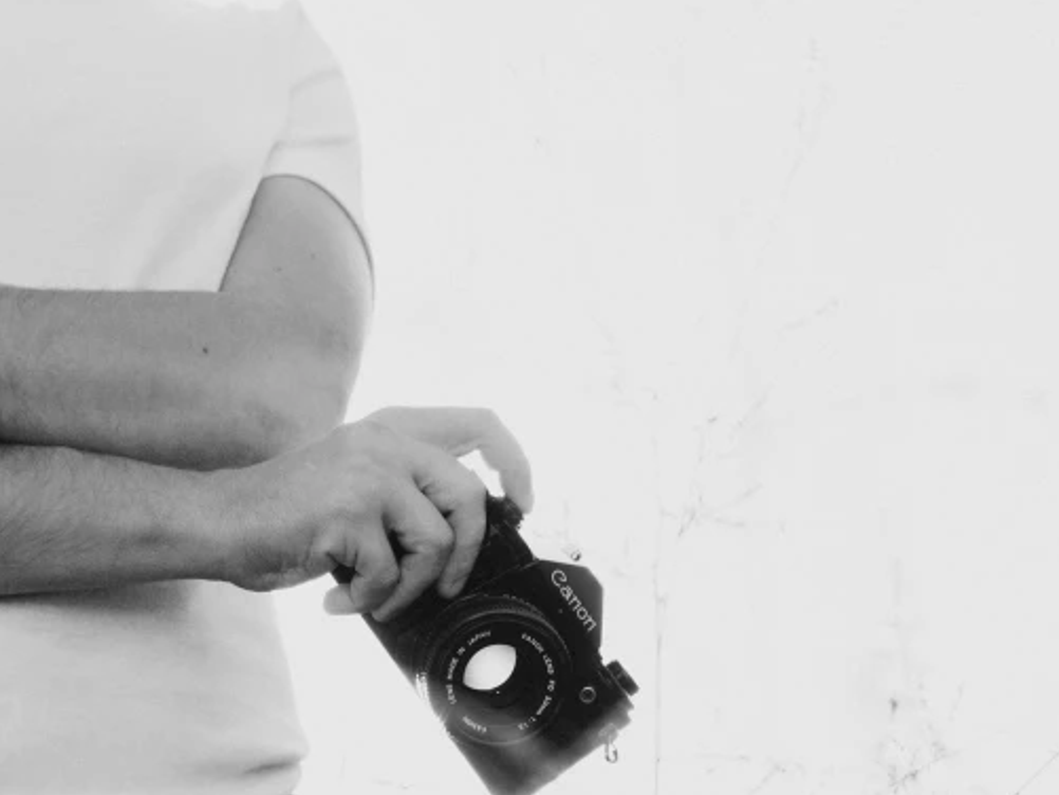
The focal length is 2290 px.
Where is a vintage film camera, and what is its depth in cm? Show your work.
Position in the image: (514, 662)
Edges: (487, 502), (559, 774)
Apparent size = sqrt((559 - 487)^2 + (774 - 502)^2) = 281 px
Real size: about 12.5 cm
Depth = focal length * real size / apparent size = 2290 * 12.5 / 281 = 101.9 cm
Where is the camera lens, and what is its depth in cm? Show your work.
Position in the image: (493, 671)
Edges: (466, 601), (521, 738)
Apparent size = sqrt((521 - 466)^2 + (738 - 601)^2) = 148 px
Real size: about 6.5 cm
Depth = focal length * real size / apparent size = 2290 * 6.5 / 148 = 100.6 cm
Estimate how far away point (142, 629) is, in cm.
99.1
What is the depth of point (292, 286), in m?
1.08
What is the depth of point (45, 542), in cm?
93.2
